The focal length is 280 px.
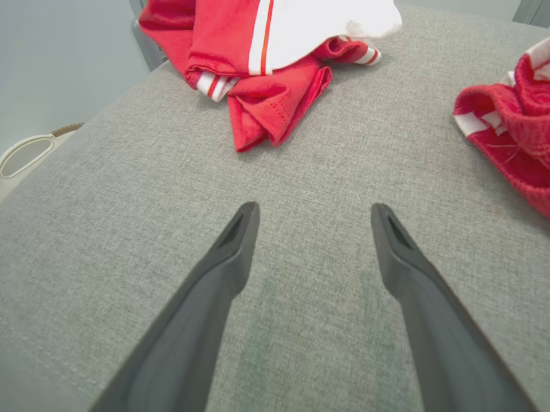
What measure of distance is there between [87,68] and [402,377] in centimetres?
71.7

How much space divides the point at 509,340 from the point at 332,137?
0.139 metres

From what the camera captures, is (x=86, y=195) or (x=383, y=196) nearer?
(x=383, y=196)

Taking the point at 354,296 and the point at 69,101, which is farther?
the point at 69,101

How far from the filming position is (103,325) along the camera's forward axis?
0.465 feet

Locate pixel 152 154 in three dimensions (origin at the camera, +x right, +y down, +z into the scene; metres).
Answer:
(-0.080, -0.034, 0.192)

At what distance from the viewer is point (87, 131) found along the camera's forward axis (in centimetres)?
23.1

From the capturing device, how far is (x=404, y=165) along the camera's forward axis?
6.24 inches

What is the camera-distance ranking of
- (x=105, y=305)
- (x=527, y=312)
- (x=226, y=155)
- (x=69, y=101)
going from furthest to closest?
(x=69, y=101)
(x=226, y=155)
(x=105, y=305)
(x=527, y=312)

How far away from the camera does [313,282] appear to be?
0.438 feet

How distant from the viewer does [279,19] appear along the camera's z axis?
0.214 m

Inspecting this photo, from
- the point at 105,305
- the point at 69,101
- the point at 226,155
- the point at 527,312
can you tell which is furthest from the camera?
the point at 69,101

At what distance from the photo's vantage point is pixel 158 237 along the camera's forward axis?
158 mm

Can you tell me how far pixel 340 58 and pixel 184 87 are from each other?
13.0 centimetres

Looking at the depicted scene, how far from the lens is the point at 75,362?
0.450 feet

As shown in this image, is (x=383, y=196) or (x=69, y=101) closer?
(x=383, y=196)

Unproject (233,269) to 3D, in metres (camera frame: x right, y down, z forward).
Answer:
(-0.012, 0.018, 0.082)

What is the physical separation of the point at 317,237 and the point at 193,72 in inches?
5.56

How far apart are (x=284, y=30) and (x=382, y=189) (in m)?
0.147

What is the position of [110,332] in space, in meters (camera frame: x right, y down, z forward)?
(-0.077, 0.060, 0.140)

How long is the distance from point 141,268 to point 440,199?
0.162 metres

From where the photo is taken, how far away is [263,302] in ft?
0.438

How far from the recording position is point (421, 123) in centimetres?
17.5
